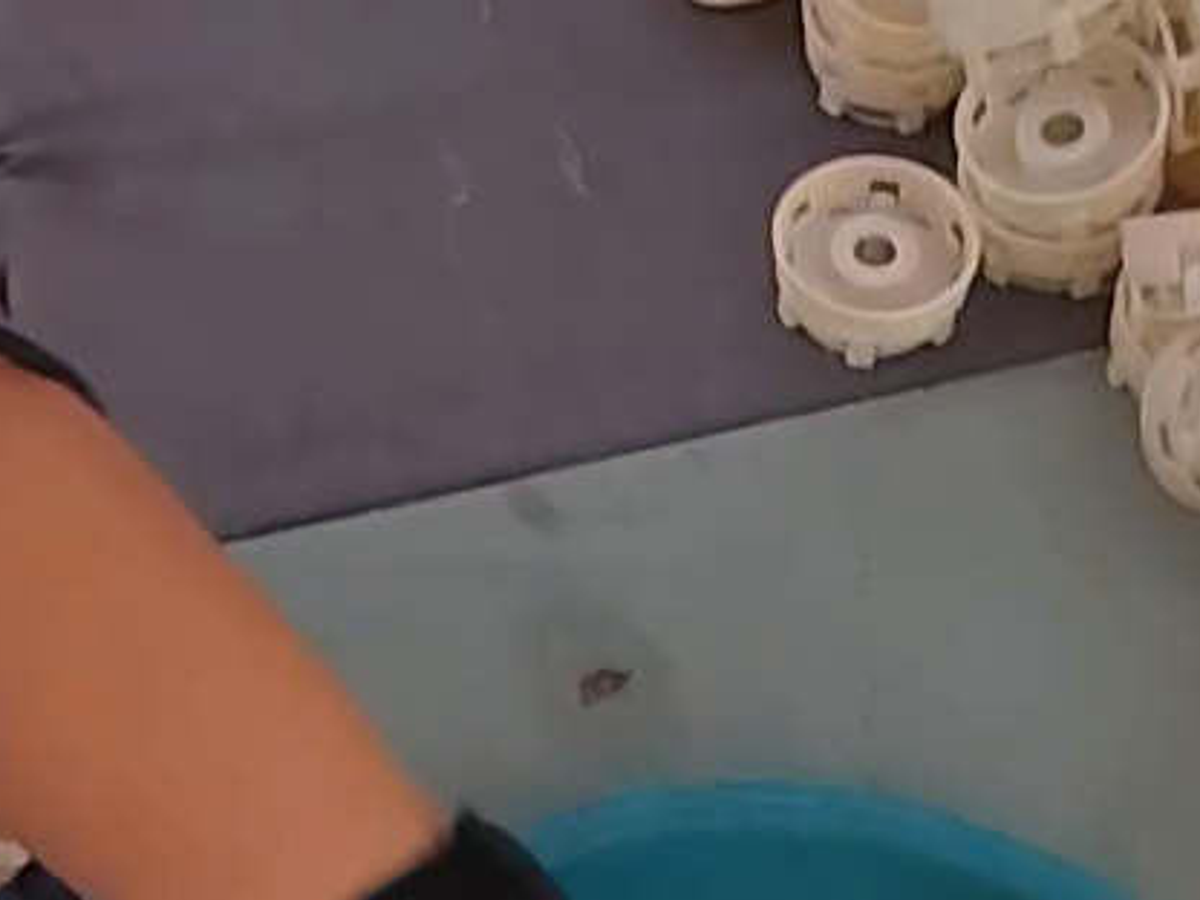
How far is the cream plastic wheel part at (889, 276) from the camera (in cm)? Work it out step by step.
Opposite edges: (865, 154), (865, 370)
Real size ≈ 7.3 cm
Size in the image = 370 - 154 = 216 px
Focal length ≈ 1600 px
Distance = focal length · real size / size in the image = 1600 · 7.3 / 216 = 54.1 cm
